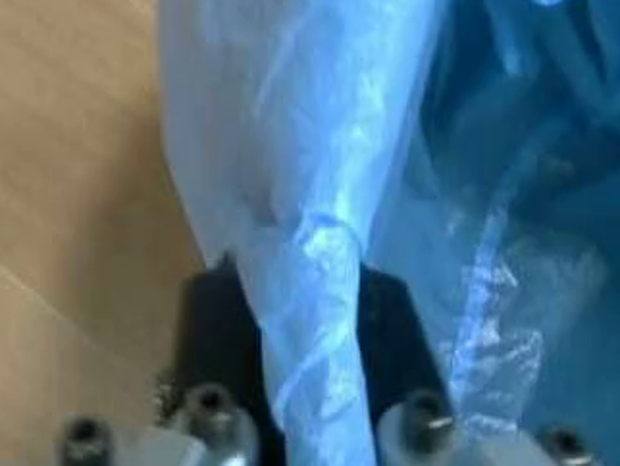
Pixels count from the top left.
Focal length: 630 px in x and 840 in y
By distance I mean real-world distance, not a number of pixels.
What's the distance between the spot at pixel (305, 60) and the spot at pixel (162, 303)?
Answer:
About 22.9 centimetres apart.
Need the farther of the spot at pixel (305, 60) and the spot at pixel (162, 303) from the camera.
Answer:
The spot at pixel (162, 303) is further.
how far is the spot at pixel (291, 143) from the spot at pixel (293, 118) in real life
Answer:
It comes to 0.3 centimetres.
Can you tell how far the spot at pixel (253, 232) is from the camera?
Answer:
That's 10.4 centimetres.
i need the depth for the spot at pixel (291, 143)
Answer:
10.4 centimetres from the camera.
